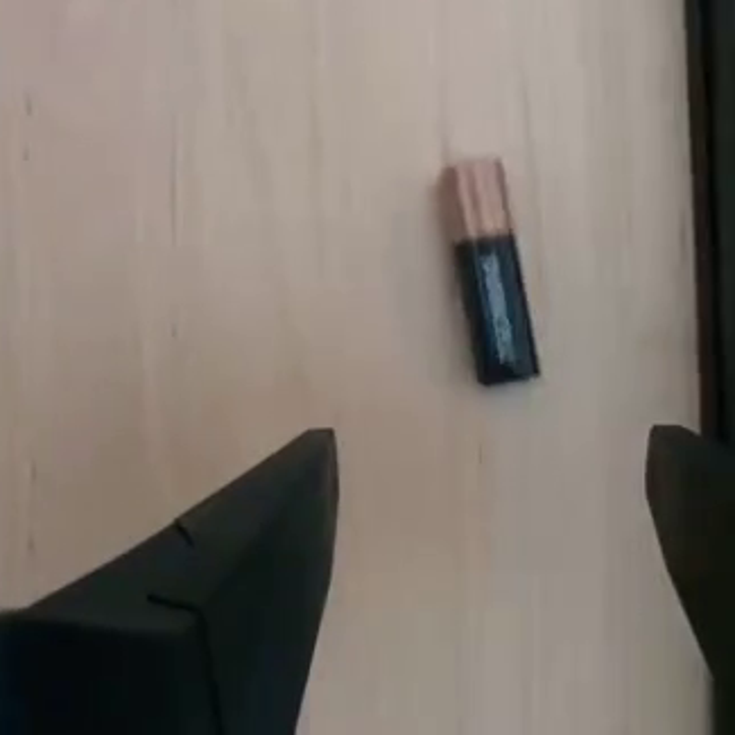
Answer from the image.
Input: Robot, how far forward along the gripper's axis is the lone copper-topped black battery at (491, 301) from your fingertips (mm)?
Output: Approximately 51 millimetres
